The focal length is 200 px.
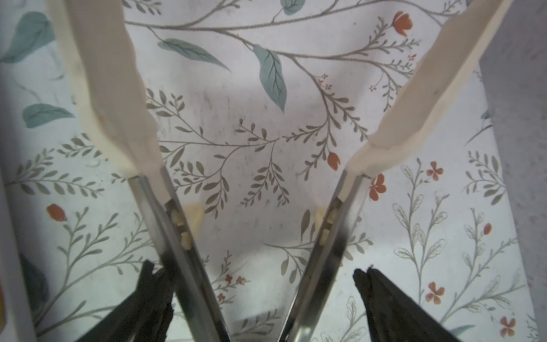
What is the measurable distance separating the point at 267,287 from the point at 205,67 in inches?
4.98

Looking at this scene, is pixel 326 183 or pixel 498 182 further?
pixel 498 182

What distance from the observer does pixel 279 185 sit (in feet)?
0.41

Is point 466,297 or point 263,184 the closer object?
point 263,184

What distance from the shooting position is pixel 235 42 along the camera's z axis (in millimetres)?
121

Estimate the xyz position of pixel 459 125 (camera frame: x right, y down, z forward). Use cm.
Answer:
(13.1, -3.0, 14.5)

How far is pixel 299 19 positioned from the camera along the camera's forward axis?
12.7 cm

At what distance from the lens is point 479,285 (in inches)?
5.73

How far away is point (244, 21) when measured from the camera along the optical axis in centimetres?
12.2

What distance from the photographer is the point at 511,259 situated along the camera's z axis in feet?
0.49

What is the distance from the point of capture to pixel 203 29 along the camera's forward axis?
118 mm

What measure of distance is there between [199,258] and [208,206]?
0.03 metres

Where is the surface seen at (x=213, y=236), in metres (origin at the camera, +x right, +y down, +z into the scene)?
(-0.034, 0.035, 0.117)

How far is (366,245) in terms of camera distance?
0.13m

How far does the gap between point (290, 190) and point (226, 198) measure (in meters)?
0.04

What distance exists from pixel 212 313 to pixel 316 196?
0.08 meters

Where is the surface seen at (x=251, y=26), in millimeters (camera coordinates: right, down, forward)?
(-14, -83, 122)

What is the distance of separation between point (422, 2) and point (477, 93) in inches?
2.88

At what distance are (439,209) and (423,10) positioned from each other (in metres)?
0.13

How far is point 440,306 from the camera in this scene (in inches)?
5.52
